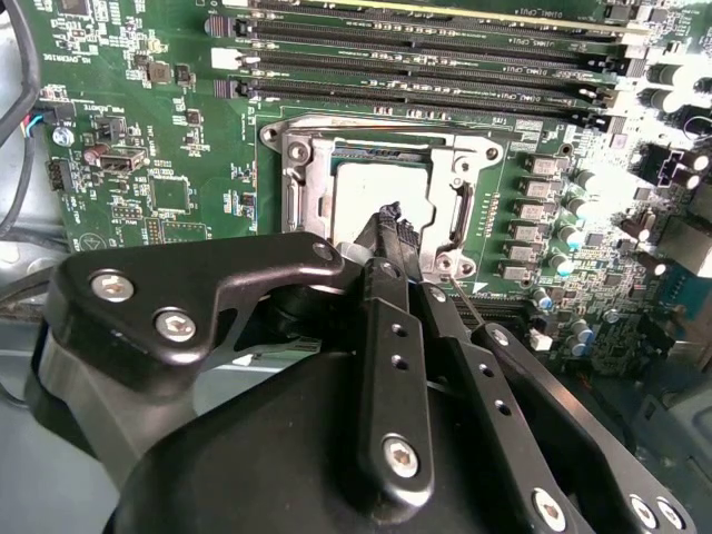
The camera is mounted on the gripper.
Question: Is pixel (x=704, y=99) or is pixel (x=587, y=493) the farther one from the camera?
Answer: Pixel (x=704, y=99)

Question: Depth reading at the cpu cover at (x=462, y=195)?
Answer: 0.194 meters

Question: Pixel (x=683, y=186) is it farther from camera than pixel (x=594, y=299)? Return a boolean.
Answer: False

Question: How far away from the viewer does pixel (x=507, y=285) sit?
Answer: 0.219 meters

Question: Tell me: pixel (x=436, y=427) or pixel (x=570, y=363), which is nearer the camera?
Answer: Pixel (x=436, y=427)

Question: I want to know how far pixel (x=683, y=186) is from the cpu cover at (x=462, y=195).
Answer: 0.093 meters

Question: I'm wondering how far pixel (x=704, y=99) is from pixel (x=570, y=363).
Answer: 0.140 meters

